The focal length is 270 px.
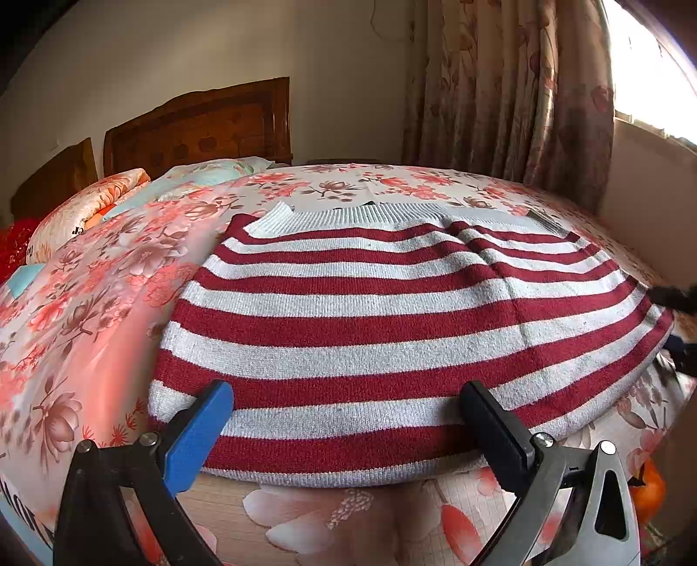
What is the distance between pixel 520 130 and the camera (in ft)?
1.691

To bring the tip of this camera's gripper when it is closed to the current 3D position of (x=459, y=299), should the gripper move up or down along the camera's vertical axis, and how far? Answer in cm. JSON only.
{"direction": "up", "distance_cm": 3.7}

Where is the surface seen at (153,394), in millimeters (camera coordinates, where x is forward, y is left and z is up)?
(92, 86, -41)

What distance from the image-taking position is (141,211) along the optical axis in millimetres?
343

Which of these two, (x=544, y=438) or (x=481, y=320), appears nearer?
(x=544, y=438)

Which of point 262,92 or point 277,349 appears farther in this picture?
point 262,92

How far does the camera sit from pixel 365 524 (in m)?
0.075

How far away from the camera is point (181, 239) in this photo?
0.245 meters

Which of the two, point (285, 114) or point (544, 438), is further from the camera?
point (285, 114)

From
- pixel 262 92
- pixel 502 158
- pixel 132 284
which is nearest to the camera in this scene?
pixel 132 284

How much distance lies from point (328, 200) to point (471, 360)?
273 mm

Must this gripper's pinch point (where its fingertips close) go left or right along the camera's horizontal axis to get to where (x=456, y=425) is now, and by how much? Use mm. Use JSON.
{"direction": "right", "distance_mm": 47}

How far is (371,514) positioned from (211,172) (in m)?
1.104

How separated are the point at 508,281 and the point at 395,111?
181.3 centimetres

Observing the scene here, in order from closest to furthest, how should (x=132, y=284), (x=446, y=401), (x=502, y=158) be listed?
(x=446, y=401), (x=132, y=284), (x=502, y=158)

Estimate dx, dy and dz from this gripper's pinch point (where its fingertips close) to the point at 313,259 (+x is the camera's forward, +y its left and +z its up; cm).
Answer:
(4.2, 2.1, 6.3)

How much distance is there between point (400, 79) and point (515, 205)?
158.2cm

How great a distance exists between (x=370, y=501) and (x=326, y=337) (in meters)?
0.078

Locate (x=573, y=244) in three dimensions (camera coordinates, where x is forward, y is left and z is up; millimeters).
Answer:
(218, -258, 67)

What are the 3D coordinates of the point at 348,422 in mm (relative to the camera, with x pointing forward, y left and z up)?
(100, -1, -48)

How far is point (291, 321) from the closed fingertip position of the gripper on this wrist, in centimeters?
3.8

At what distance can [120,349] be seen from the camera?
13.3cm

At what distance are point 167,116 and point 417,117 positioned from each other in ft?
5.311

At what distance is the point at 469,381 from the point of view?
0.103 metres

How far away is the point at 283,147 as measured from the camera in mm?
1461

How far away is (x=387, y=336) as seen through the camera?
13.0 cm

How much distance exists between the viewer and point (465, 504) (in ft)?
0.249
